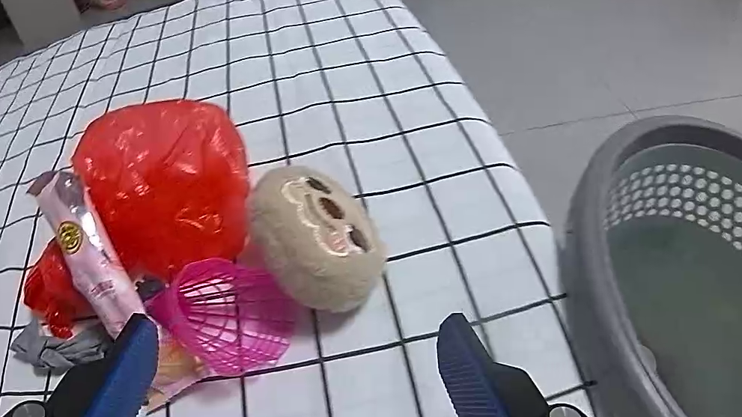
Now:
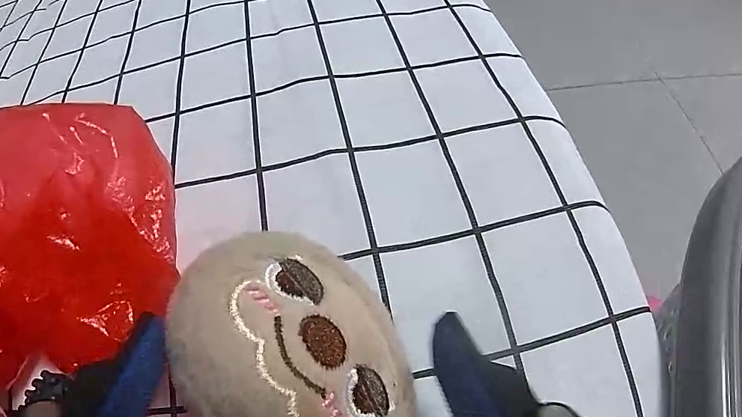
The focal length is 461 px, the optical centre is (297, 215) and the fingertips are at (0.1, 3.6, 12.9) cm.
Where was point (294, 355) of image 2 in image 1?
[316, 211]
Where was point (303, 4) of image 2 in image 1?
[312, 57]
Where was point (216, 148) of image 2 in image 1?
[260, 146]
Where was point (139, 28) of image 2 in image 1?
[192, 73]
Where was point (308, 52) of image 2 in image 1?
[316, 87]
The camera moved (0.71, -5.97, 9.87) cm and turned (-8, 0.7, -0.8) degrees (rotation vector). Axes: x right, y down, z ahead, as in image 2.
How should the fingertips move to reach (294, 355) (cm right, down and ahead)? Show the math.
Same point in image 1: (316, 211)
Lens distortion: small
Corrected for the turn = (316, 211) rotated by (8, -0.7, 0.8) degrees = (311, 146)
Parallax in y = 146 - 355 = -209 px
Pixels from centre = 146 - 215 = -69 px
Depth = (focal length * move down - pixels from centre * move ahead) / parallax = (461 * (-5.97) - (-69) * 9.87) / (-209) = (-2752.17 - (-681.03)) / (-209) = -2071.14 / (-209) = 9.9 cm
Right of the camera = (x - centre x) * depth / focal length = (294 - 297) * 9.9 / 461 = -0.1 cm
Down from the camera = (y - centre y) * depth / focal length = (355 - 215) * 9.9 / 461 = 3.0 cm
From the fingertips = (right, down, depth) - fingertips = (-0.1, 3.0, 9.9) - (0.1, 3.6, 12.9) = (-0.2, -0.6, -3.0) cm
Between the fingers? maybe
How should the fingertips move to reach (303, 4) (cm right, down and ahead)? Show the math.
Same point in image 1: (312, 57)
Lens distortion: too large to triangulate
Depth by eye ~ 25.3 cm
Right of the camera ~ 0.4 cm
Down from the camera ~ -12.5 cm
From the fingertips = (right, down, depth) - fingertips = (0.4, -12.5, 25.3) - (0.1, 3.6, 12.9) = (0.3, -16.1, 12.4) cm
Between the fingers? no
